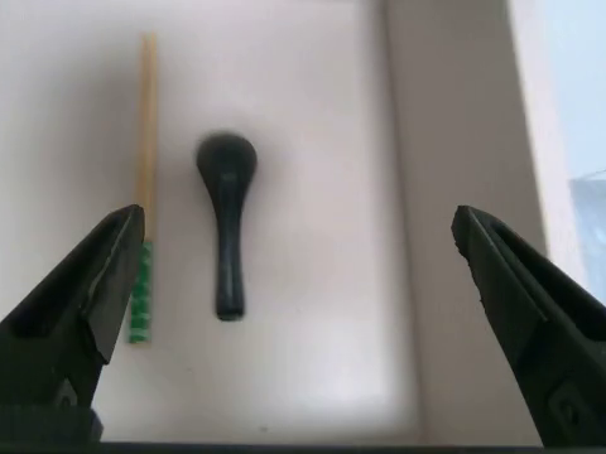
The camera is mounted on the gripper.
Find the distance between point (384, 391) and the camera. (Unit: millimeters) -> 309 mm
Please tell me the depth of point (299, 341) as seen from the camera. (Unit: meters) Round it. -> 0.30 m
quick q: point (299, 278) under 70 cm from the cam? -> yes
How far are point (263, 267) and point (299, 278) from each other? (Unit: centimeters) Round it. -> 3 cm
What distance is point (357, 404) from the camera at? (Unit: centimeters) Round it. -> 31 cm
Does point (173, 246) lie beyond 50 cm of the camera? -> no
